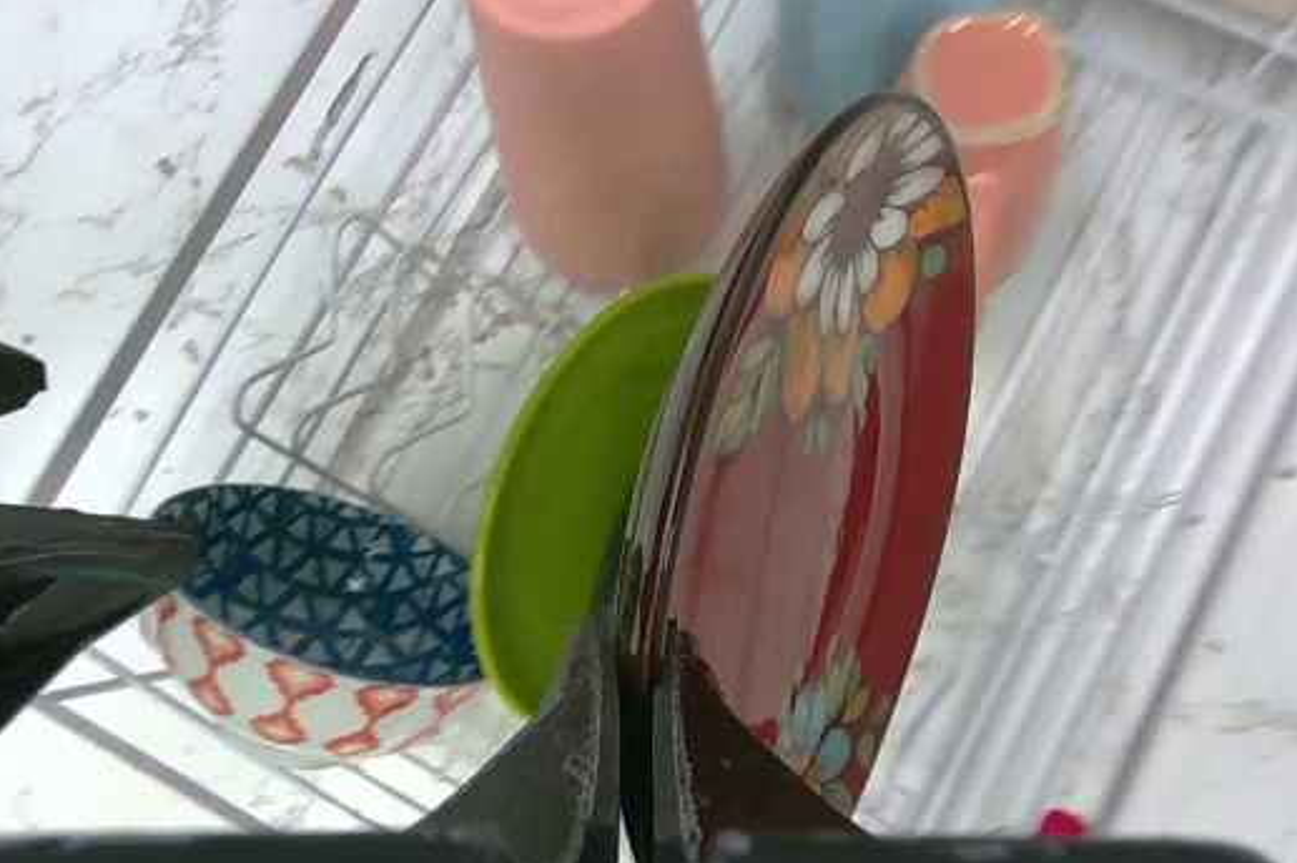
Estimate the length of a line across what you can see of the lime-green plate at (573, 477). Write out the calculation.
Real size ≈ 11.4 cm
Opposite edges: (491, 682), (635, 291)
Size in pixels = √((635 − 491)² + (682 − 291)²) = 417 px
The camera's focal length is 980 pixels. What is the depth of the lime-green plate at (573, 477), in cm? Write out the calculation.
Depth = focal length × real size / size in pixels = 980 × 11.4 / 417 = 26.8 cm
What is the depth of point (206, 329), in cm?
40.8
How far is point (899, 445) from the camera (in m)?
0.234
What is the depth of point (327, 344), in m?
0.403
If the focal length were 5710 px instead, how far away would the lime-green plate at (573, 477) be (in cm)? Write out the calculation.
Depth = focal length × real size / size in pixels = 5710 × 11.4 / 417 = 156.1 cm
